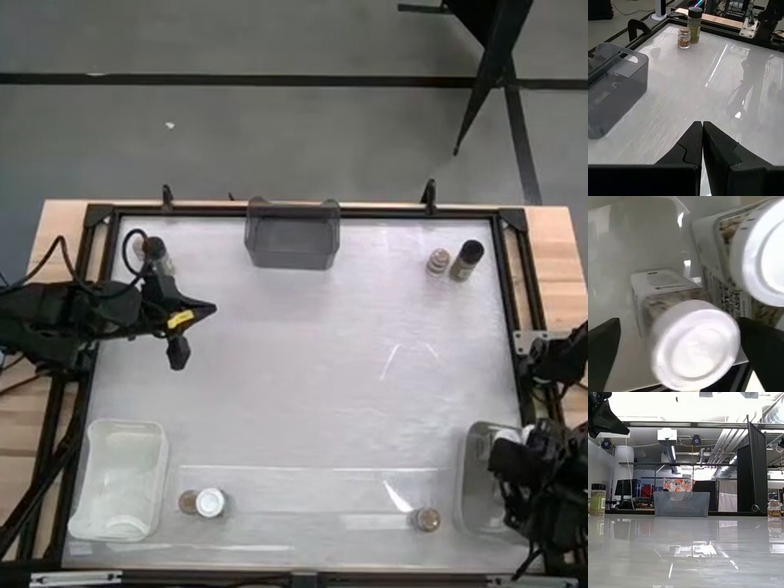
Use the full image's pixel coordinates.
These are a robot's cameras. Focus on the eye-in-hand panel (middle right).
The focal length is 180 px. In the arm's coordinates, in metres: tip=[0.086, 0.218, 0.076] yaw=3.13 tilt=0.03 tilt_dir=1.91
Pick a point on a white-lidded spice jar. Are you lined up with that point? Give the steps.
White-lidded spice jar: pixel (696, 343)
Going straight down, the gripper lands at: (680, 324)
Error right in the image ~ 0.004 m
Error up in the image ~ 0.009 m (as if seen from straight overhead; perspective puts the point's pixel below the landing spot)
Image right, in the arm's axes = (cos(yaw), sin(yaw)) = (cos(3.13), sin(3.13)) = (-1.000, 0.012)
Image up, in the arm's axes = (-sin(yaw), cos(yaw)) = (-0.012, -1.000)
Move = error right * image right + error up * image up = 0.004 * (-1.000, 0.012) + 0.009 * (-0.012, -1.000) = (-0.004, -0.009) m
New position = tip + move = (0.086, 0.218) + (-0.004, -0.009) = (0.082, 0.209) m
Length of the move = sqrt((-0.004)**2 + (-0.009)**2) = 0.010 m
Lined up (within 0.02 m)? 0.010 < 0.02, so yes
